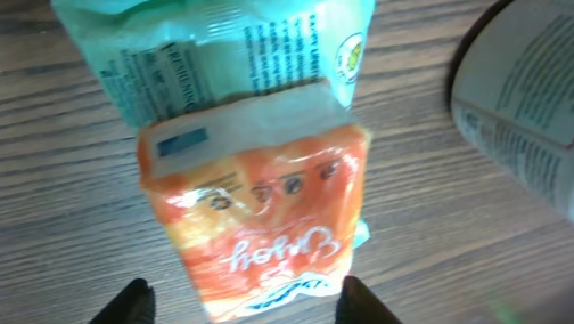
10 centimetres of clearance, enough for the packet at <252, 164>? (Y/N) Y
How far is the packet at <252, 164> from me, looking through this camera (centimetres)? The camera is 8.0 centimetres from the packet at <252, 164>.
